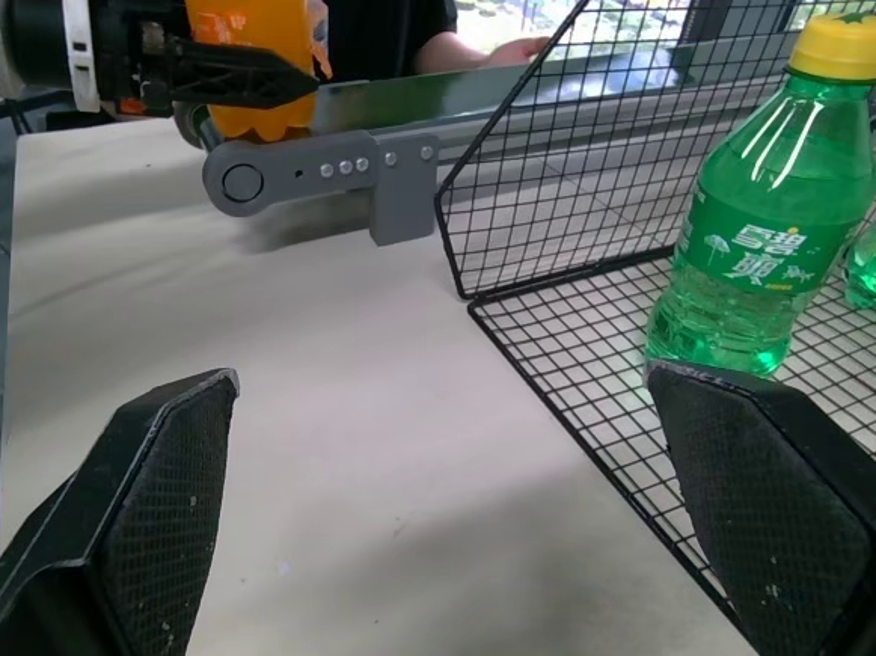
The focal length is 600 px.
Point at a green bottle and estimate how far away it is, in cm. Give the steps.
Position in the image: (742, 228)
Opposite edges: (705, 159), (846, 237)
Size in the image = √((846 − 705)² + (237 − 159)²) = 161 px
Real size ≈ 6.0 cm
Distance from the camera = focal length × real size / size in the image = 600 × 6.0 / 161 = 22.4 cm
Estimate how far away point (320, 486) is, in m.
0.241
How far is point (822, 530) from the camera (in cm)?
6.2
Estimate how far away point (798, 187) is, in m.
0.215
